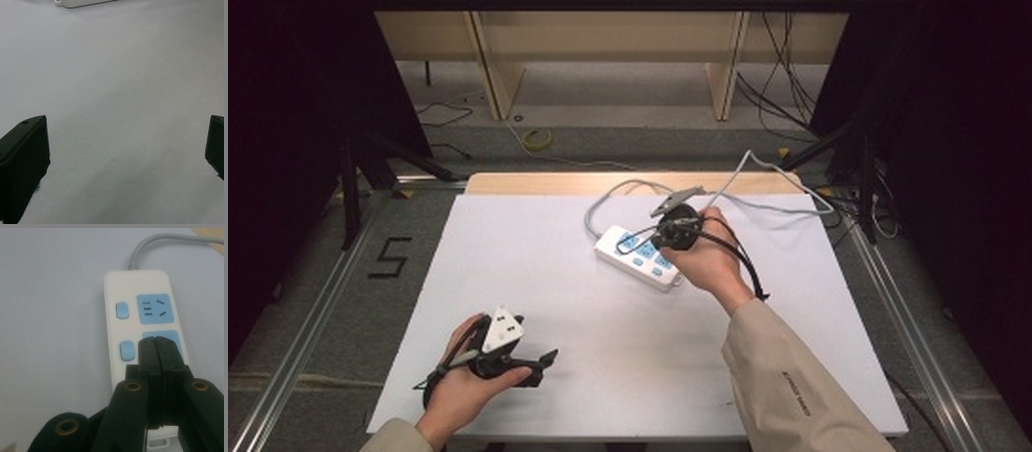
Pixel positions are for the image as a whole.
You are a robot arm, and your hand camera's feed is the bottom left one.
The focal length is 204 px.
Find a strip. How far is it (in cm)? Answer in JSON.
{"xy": [126, 284], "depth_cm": 21.1}
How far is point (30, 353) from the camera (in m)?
0.200
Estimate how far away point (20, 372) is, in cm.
19.2
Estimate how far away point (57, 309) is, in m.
0.222
